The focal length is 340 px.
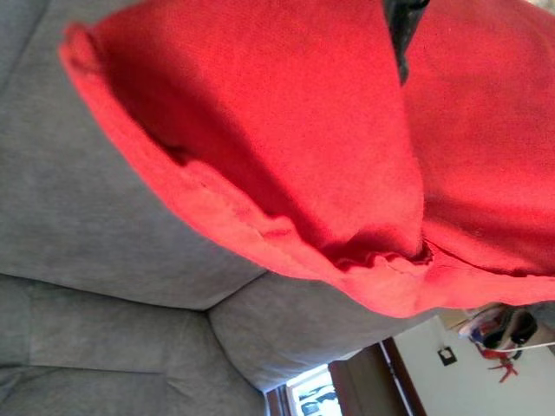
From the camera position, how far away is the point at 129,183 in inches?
17.10

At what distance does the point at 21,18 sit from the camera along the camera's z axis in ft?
1.02

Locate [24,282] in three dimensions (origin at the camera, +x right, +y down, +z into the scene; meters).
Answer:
(-0.422, 0.127, 0.555)

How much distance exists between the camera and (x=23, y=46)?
324mm

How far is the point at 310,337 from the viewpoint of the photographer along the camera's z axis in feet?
2.23

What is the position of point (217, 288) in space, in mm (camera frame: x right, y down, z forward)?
(-129, 167, 686)

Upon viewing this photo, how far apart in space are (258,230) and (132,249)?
0.52 metres

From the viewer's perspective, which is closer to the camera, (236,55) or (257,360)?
(236,55)

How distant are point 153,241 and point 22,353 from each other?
0.27m

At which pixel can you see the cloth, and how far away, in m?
(259, 156), 0.066 m

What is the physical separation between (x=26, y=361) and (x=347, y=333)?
1.764ft

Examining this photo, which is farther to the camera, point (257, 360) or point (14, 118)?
point (257, 360)

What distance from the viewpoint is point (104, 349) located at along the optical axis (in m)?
0.59

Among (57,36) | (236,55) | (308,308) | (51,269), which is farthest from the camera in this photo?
(308,308)

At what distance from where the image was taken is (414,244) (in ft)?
0.25

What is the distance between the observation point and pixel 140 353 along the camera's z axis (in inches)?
24.82

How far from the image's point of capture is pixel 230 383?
2.396 feet

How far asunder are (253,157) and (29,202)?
48.3 cm
